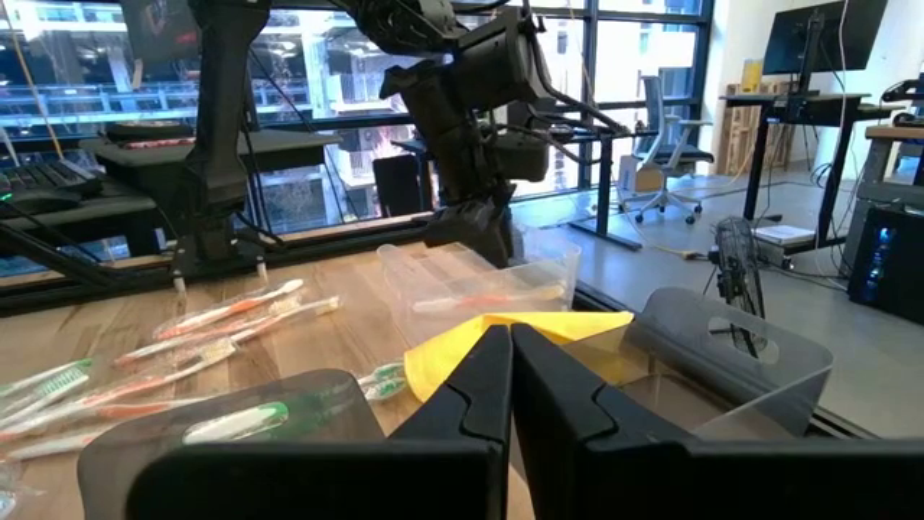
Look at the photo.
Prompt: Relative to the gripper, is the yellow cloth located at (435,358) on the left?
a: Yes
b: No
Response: a

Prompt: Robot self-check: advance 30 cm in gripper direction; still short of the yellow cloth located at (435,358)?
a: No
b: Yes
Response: a

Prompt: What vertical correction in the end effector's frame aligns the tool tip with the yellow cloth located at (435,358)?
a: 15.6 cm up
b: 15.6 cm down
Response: b

